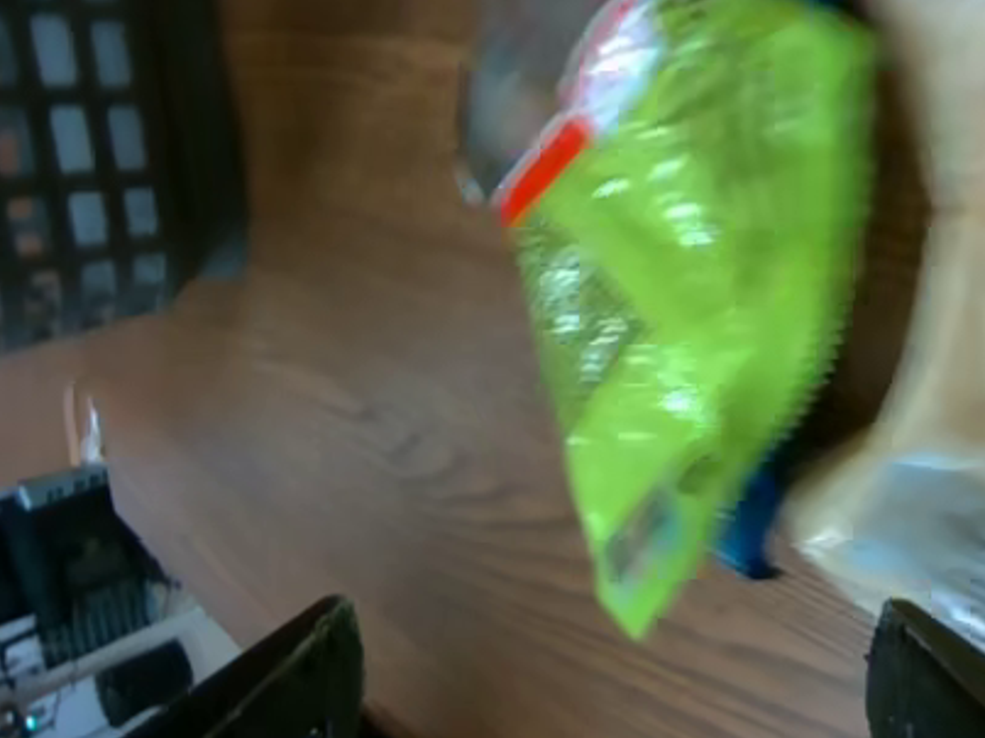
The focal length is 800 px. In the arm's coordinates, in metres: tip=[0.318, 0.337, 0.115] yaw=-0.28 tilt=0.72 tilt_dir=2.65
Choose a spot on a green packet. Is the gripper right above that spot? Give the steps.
Green packet: pixel (680, 199)
Where the gripper would land: (860, 460)
Offset right in the image ≈ -0.034 m
Offset up in the image ≈ 0.045 m
Image right, in the arm's axes = (cos(yaw), sin(yaw)) = (cos(-0.28), sin(-0.28)) = (0.961, -0.276)
Image up, in the arm's axes = (-sin(yaw), cos(yaw)) = (0.276, 0.961)
Move = offset right × image right + offset up × image up = -0.034 × (0.961, -0.276) + 0.045 × (0.276, 0.961) = (-0.020, 0.053) m
Target = tip + move = (0.318, 0.337) + (-0.020, 0.053) = (0.298, 0.390) m
Distance to move = √((-0.020)² + 0.053²) = 0.057 m
Lined up (within 0.02 m)? 0.057 ≥ 0.02, so no
